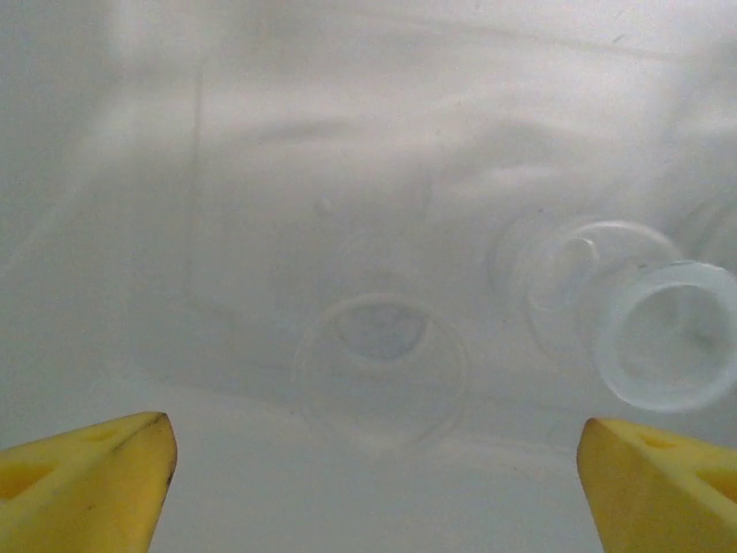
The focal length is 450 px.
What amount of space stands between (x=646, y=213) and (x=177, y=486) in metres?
0.229

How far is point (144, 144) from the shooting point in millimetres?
168

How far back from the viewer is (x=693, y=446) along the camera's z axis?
75 millimetres

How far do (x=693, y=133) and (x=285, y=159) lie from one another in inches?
5.81

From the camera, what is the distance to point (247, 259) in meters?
0.177

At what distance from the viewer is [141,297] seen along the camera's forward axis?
0.183 m

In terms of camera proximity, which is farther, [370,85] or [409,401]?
[409,401]

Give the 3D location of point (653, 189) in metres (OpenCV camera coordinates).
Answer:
(0.104, -0.032, 0.163)

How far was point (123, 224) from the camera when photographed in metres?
0.176

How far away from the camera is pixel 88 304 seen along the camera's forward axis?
0.606 feet

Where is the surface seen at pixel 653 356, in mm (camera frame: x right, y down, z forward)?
(115, 33, 179)

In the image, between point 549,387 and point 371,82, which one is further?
point 549,387

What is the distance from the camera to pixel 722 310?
95mm

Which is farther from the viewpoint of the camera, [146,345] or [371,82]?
[146,345]

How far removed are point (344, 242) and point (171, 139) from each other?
76mm

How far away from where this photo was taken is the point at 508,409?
18.8cm

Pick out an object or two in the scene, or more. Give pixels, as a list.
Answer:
- small glass beaker (380, 366)

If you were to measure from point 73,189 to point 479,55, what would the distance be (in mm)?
161
